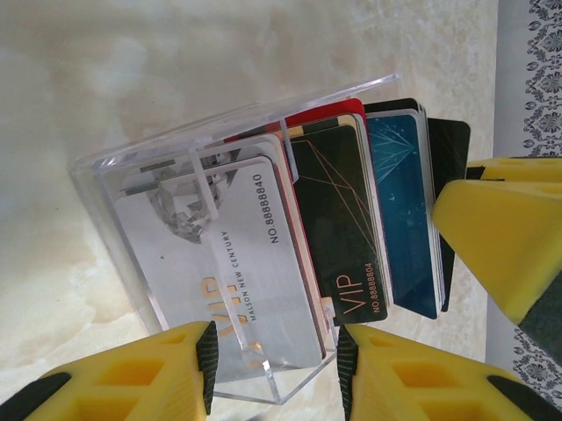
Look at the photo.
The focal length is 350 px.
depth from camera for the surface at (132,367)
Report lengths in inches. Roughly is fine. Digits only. 3
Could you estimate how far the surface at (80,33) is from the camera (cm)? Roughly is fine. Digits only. 11
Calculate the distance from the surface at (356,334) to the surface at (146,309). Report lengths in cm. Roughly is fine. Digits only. 9
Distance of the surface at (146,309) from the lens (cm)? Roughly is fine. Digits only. 14
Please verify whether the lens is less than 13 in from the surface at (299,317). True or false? true
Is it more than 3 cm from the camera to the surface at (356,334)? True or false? true
